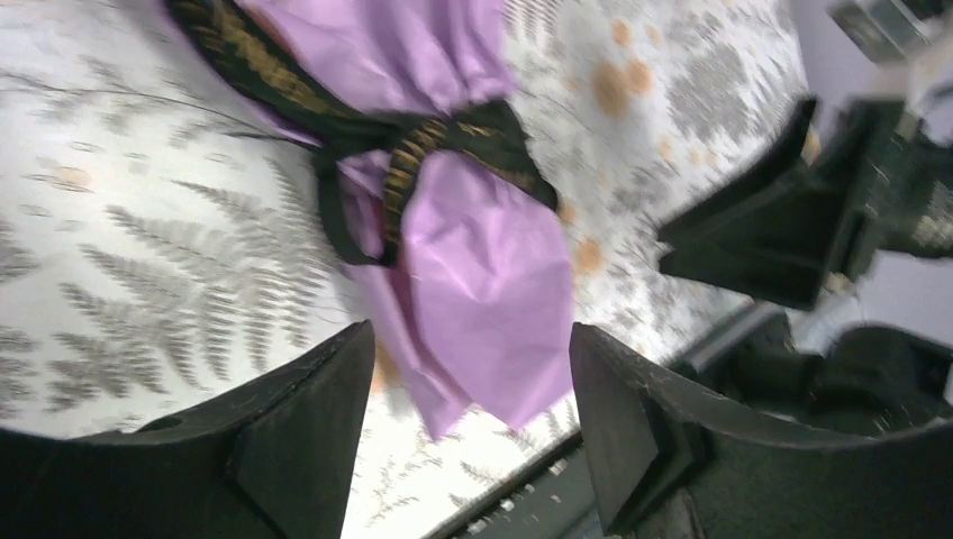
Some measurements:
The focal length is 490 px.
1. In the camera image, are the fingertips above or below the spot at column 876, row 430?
Above.
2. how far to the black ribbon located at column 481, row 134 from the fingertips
Approx. 13.0 cm.
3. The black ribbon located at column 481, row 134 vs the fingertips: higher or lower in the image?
Higher.
